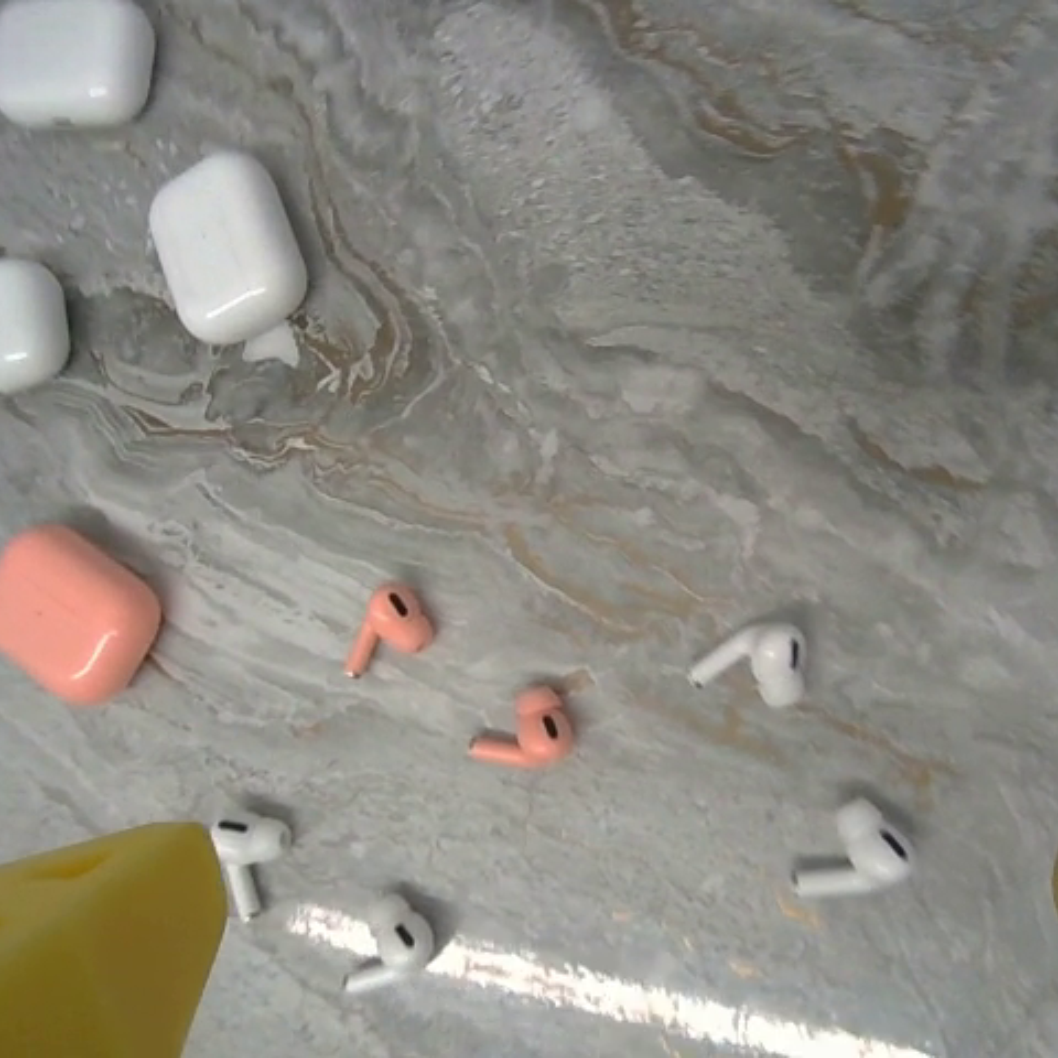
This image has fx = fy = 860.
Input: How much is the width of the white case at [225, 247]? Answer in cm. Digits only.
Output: 4.4
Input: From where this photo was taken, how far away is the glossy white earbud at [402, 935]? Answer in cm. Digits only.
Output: 24.3
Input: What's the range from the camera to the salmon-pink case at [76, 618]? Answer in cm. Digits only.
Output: 26.5
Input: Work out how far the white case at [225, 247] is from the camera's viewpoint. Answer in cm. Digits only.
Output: 26.7
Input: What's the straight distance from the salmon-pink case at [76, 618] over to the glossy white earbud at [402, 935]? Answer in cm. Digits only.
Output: 14.1
